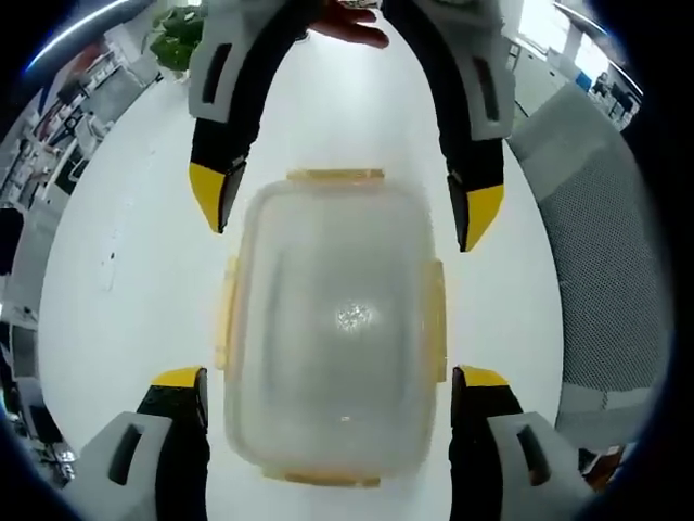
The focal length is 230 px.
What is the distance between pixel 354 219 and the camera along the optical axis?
0.207 m

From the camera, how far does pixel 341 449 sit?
0.460ft

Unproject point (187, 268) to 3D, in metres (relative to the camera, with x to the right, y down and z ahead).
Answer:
(-0.166, 0.006, 0.205)

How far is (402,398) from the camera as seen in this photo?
0.152 metres

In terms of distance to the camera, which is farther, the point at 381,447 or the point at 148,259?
the point at 148,259

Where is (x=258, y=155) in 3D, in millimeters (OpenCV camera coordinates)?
(-104, -132, 250)

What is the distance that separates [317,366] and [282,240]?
0.114 meters

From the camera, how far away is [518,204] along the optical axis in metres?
0.202

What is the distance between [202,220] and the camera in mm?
224

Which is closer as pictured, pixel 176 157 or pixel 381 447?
pixel 381 447

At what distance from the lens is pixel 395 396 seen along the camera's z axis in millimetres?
154

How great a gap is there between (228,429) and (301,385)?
0.091m

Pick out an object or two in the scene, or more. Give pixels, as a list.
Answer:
- white bench [131, 270]
- clear container [332, 326]

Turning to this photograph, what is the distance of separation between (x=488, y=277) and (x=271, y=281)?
0.195 metres

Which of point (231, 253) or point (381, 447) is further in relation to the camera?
point (231, 253)

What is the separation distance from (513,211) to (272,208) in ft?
0.858

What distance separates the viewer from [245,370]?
168 mm

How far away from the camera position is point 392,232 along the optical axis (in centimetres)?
20.0
